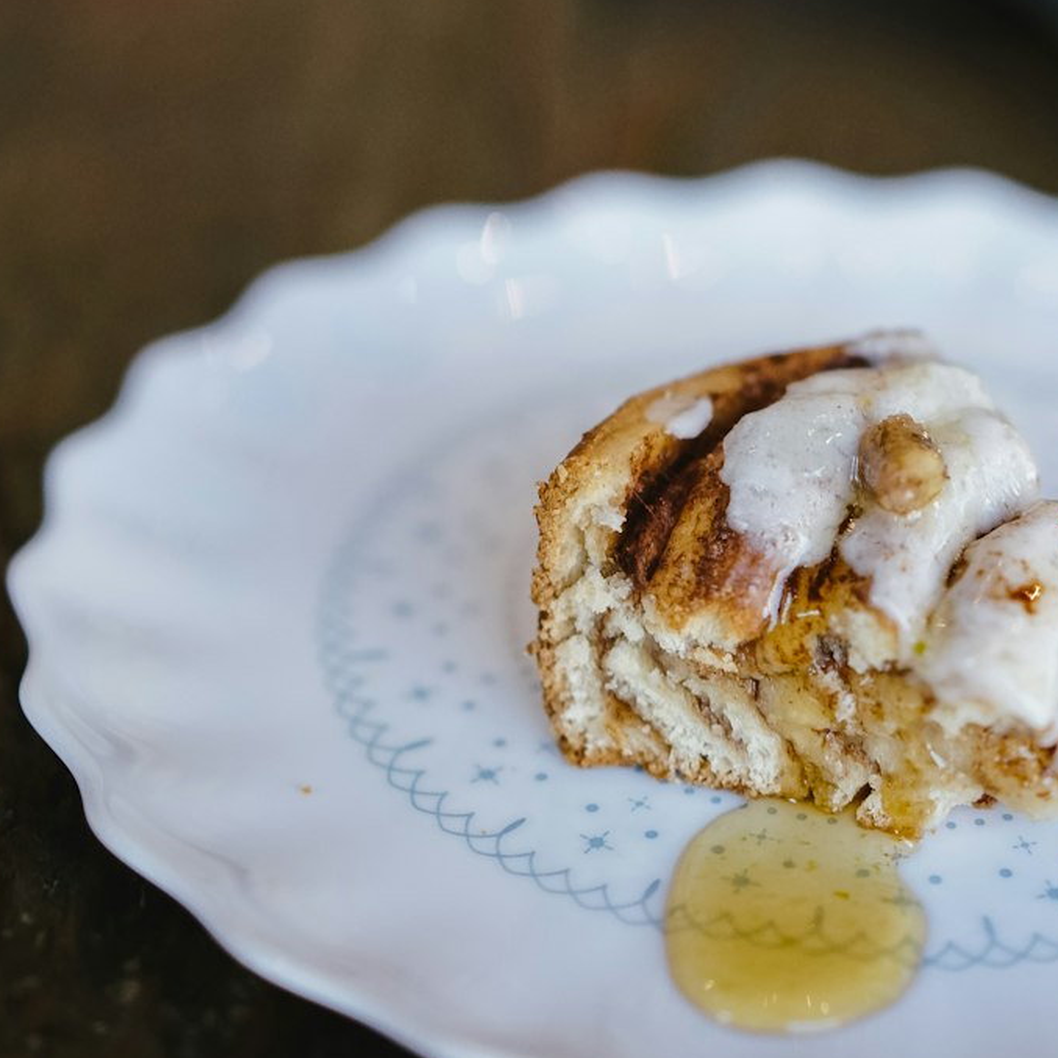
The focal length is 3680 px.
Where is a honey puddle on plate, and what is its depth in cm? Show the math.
Pixel: (791, 921)
Edges: (668, 907), (922, 935)
Span in the image = √((922 - 668)² + (935 - 907)²) = 256 px
Physical span ≈ 2.9 cm
Depth = focal length × physical span / span in the image = 3680 × 2.9 / 256 = 41.7 cm
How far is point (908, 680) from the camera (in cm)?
42.5
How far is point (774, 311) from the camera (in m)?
0.53
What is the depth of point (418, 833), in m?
0.42
